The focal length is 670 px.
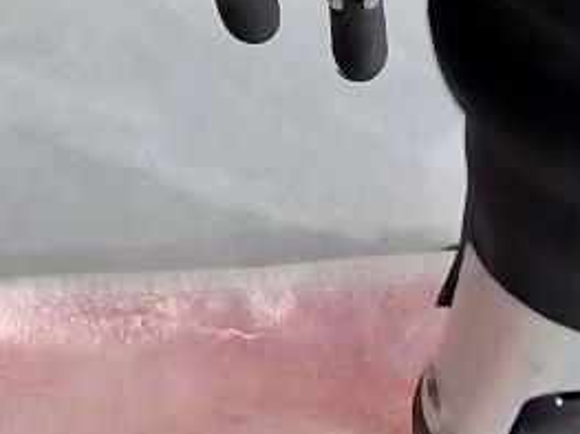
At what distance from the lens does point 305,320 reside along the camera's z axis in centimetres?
20.4

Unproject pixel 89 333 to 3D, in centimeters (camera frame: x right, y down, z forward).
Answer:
(-5.3, 3.2, 20.7)

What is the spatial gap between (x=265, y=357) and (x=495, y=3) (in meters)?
0.159

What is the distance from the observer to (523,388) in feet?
0.357

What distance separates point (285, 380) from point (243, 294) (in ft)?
0.090

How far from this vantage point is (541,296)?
0.083 m

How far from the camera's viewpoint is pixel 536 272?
78 millimetres

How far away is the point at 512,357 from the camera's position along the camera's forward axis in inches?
4.02

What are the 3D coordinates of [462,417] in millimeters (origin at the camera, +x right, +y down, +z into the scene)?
(35, 41, 135)

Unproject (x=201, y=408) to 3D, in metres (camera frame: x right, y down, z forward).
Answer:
(-0.022, 0.052, 0.199)

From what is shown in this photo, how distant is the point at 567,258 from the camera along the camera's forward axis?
71 millimetres

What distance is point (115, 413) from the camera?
19.9 centimetres

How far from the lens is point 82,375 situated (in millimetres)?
204

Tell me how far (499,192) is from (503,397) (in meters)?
0.058

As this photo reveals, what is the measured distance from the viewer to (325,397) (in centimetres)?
19.8

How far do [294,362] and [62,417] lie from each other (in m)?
0.060
